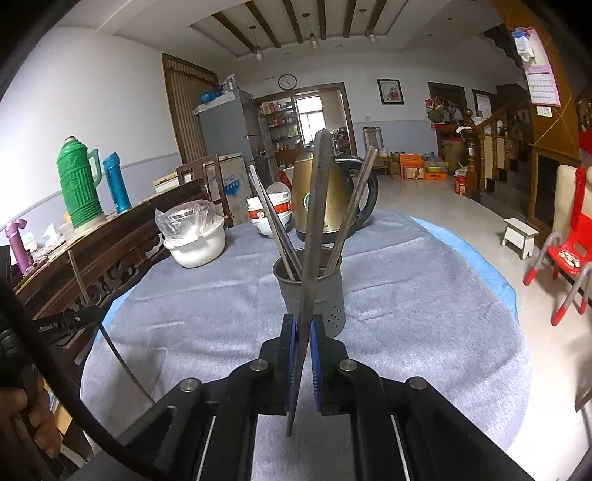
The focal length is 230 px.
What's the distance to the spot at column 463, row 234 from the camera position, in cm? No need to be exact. 160 cm
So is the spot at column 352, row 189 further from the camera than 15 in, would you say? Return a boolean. true
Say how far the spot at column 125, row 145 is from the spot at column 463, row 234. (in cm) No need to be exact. 303 cm
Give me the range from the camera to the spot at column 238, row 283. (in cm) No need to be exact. 45 cm
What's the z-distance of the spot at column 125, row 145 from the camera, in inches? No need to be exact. 53 in
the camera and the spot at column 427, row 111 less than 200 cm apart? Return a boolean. false
